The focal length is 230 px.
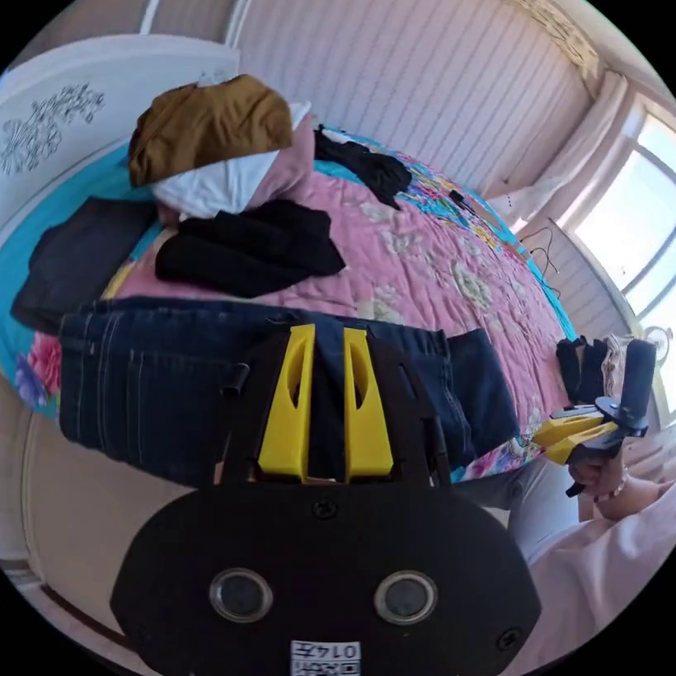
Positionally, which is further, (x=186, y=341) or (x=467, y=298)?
(x=467, y=298)

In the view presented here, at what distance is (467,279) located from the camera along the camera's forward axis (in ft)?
2.25

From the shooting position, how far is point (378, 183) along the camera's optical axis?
0.84 meters

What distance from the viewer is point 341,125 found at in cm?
140.3

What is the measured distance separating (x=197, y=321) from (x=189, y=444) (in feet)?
0.52

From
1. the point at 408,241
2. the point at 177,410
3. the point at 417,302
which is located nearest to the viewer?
the point at 177,410

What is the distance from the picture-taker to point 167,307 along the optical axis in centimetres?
25.8

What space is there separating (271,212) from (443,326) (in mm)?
454

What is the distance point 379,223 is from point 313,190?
23.0cm

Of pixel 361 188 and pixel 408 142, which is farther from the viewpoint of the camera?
pixel 408 142

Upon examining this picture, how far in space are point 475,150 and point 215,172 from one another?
2231mm

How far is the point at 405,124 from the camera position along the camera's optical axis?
1.35m

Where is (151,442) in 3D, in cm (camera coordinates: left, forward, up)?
(22.6, 21.1, -13.0)

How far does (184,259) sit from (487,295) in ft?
2.75

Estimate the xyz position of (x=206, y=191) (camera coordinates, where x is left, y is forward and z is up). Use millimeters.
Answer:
(260, 356, 285)

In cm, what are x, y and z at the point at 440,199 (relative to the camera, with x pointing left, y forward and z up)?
(-58.0, 108.4, 76.5)

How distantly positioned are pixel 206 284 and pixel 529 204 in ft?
8.51

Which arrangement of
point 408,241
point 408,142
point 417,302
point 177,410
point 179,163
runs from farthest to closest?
point 408,142 → point 408,241 → point 417,302 → point 179,163 → point 177,410

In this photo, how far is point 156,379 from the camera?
227mm

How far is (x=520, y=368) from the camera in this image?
542 millimetres

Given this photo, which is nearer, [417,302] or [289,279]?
[289,279]

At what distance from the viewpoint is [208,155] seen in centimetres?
31.0

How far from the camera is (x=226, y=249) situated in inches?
13.47
